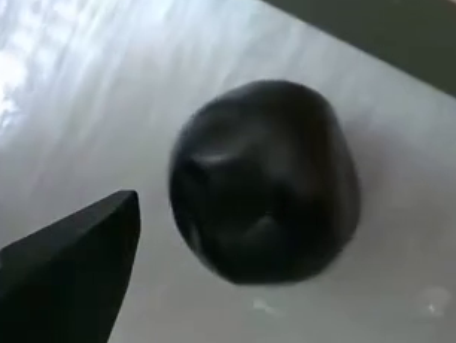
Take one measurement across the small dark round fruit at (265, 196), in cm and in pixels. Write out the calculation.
Real size ~ 5.2 cm
Edge pixels: (230, 92), (294, 281)
Size in the image = sqrt((294 - 230)**2 + (281 - 92)**2) = 200 px
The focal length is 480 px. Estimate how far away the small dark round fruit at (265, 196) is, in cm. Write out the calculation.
Distance from the camera = focal length * real size / size in the image = 480 * 5.2 / 200 = 12.5 cm
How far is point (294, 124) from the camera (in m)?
0.122
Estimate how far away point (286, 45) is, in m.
0.167
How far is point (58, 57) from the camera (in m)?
0.205
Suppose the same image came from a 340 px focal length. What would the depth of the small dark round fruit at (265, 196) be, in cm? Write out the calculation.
Distance from the camera = focal length * real size / size in the image = 340 * 5.2 / 200 = 8.8 cm
